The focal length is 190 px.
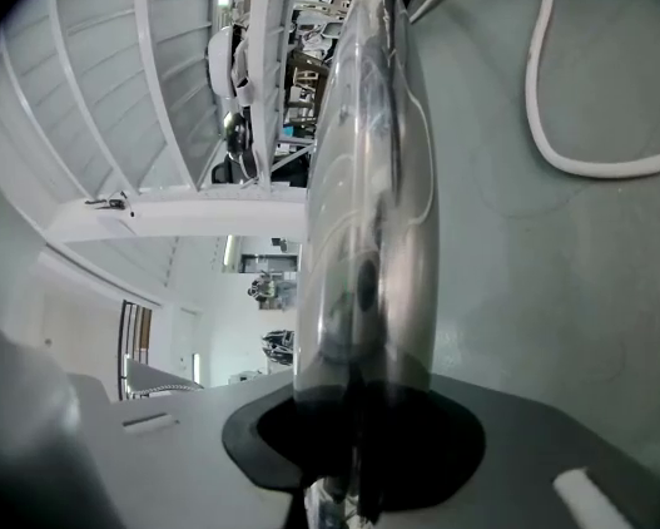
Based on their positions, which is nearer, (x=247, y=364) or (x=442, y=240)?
(x=442, y=240)

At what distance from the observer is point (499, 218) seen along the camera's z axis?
0.314ft

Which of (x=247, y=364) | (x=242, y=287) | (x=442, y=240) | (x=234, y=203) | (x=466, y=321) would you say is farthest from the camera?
(x=242, y=287)

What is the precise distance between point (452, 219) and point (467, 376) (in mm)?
133

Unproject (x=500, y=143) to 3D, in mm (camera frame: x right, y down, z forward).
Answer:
(113, -86, 86)

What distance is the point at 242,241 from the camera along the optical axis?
6.218m

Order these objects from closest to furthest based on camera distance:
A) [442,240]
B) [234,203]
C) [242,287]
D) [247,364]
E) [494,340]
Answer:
[494,340] < [442,240] < [234,203] < [247,364] < [242,287]

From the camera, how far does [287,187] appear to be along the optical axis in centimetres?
113.5

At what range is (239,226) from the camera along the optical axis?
1.115 metres

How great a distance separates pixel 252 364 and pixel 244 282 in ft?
6.222

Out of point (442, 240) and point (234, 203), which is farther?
point (234, 203)

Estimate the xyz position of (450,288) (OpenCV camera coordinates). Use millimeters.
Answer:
(103, 21, 142)

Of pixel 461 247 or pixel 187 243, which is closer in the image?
pixel 461 247

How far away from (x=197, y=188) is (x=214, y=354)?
13.429ft

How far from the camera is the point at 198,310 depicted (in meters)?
4.059

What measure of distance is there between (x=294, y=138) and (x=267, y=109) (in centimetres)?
63.0

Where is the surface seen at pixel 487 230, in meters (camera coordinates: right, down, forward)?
(0.110, -0.025, 0.105)

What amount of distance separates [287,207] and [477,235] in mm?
1095

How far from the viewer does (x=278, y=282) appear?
4.014 m

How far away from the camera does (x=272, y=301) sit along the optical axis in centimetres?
439.2

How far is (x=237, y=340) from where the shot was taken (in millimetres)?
3956

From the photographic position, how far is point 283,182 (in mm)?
1463

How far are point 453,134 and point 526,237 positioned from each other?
0.367ft
